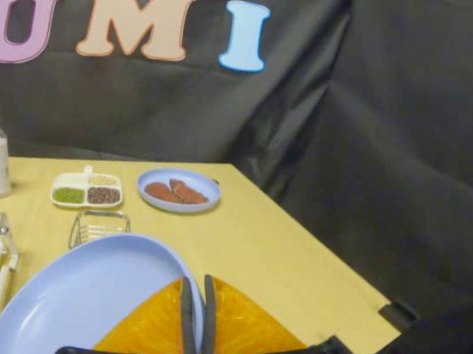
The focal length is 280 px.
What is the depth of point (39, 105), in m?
0.779
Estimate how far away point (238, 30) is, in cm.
85.7
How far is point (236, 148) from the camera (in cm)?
100.2
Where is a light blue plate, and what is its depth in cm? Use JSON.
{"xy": [202, 183], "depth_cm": 69.5}
